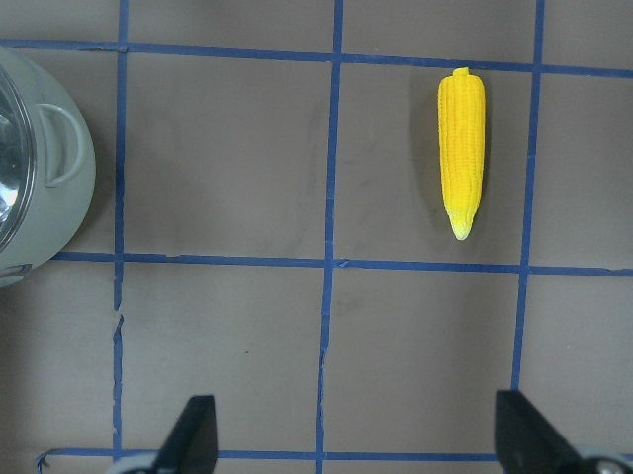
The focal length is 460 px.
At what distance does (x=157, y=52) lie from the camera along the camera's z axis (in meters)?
0.52

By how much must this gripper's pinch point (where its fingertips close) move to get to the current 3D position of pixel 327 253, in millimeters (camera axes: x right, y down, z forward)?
(0, -40, 384)

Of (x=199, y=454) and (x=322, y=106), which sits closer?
(x=199, y=454)

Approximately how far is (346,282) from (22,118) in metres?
0.36

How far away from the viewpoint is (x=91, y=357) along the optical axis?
54.3 cm

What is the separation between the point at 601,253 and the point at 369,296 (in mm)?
289

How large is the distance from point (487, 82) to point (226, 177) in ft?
1.07

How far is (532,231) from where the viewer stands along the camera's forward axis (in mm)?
553

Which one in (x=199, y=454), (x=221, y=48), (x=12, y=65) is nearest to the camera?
(x=199, y=454)

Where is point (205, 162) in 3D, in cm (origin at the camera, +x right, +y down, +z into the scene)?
(-13.0, -8.8, 53.2)

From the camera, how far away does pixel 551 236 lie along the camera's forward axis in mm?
554

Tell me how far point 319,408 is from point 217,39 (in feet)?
1.48

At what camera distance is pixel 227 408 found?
1.818 feet

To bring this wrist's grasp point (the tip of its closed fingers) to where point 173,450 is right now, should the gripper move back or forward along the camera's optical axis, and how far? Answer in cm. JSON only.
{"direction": "back", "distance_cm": 4.7}

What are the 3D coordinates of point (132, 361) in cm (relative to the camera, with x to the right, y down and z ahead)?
(-22.1, 14.7, 54.6)

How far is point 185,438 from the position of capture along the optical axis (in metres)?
0.12

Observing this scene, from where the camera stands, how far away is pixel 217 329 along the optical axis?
0.55 metres

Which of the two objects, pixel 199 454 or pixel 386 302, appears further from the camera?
pixel 386 302

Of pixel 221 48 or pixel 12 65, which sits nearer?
pixel 12 65

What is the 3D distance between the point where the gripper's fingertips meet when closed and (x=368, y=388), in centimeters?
42.1

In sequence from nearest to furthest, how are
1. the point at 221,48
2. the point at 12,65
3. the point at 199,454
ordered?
the point at 199,454
the point at 12,65
the point at 221,48

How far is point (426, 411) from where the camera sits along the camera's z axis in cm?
56.4

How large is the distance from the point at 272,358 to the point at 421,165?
292 mm

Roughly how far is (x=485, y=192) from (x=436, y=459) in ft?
1.10

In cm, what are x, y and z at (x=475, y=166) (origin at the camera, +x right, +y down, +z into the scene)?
(17.2, -7.9, 50.2)

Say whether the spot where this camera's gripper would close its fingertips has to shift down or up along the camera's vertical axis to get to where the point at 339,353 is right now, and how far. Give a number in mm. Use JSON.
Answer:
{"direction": "down", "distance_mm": 80}

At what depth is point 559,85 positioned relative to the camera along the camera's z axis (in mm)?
541
